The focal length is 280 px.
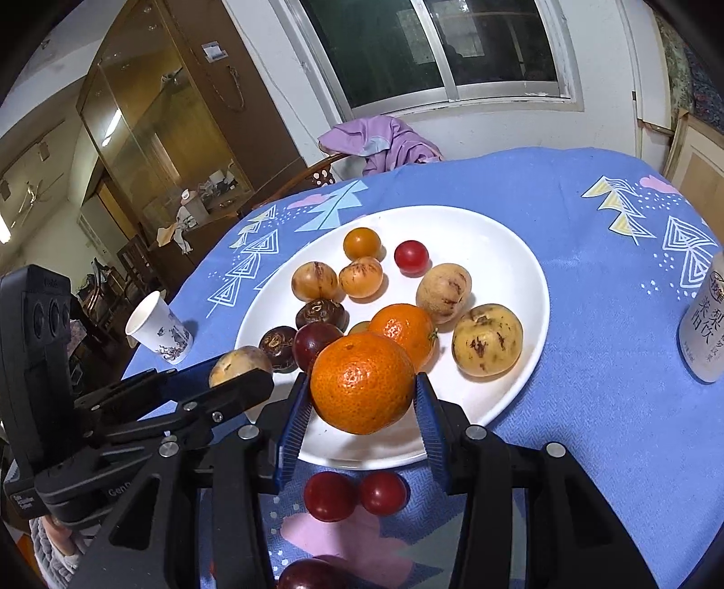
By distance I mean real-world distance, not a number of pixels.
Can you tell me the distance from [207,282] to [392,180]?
0.360m

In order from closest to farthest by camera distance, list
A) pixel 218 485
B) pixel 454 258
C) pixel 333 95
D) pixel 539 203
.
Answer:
pixel 218 485 < pixel 454 258 < pixel 539 203 < pixel 333 95

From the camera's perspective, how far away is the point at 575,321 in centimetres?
16.7

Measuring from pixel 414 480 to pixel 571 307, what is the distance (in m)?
0.171

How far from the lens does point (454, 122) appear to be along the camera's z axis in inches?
37.07

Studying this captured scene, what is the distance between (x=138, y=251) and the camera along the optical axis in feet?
4.440

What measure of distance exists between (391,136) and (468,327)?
0.914 m

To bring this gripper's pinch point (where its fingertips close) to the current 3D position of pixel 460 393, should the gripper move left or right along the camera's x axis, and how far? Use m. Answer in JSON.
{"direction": "right", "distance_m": 0.059}

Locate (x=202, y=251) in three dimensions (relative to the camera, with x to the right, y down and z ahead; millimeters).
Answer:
(-807, -288, 1201)

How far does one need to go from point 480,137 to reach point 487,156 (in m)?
0.805

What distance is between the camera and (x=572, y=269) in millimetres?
195

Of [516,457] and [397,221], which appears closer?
[516,457]

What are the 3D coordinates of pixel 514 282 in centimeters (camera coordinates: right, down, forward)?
(11.3, -2.0, 18.7)

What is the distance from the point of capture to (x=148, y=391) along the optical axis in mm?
132

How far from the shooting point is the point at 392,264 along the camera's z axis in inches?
10.72

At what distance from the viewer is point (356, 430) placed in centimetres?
10.4

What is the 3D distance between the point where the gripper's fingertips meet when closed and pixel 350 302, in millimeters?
135

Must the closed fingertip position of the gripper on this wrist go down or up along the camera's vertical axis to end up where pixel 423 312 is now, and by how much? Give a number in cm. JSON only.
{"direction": "up", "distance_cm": 3.4}

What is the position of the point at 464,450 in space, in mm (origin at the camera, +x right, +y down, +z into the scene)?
(29, 41, 70)

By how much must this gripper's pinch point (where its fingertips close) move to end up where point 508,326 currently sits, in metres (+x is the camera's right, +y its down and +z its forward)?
(0.077, -0.027, 0.007)

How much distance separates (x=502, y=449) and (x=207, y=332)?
0.368m

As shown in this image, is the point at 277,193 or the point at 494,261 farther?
the point at 277,193

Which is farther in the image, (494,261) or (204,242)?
(204,242)

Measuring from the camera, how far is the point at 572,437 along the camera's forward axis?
11.9 centimetres

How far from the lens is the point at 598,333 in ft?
0.499

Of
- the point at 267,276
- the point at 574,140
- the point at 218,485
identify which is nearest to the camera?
the point at 218,485

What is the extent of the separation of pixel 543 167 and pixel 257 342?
17.14 inches
